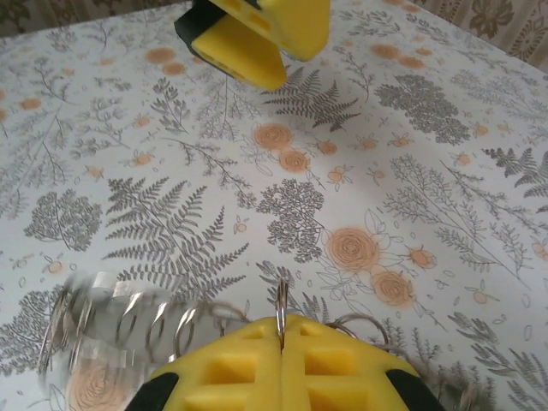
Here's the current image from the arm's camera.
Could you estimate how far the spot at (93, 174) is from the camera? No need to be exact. 309 millimeters
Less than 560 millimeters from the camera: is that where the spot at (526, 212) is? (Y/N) Y
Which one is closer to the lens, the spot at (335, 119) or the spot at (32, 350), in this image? The spot at (32, 350)
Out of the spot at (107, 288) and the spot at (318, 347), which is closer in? The spot at (318, 347)
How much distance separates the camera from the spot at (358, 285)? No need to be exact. 249 millimeters
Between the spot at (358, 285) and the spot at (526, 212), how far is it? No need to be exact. 176 millimeters
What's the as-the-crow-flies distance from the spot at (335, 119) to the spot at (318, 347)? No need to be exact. 325 millimeters
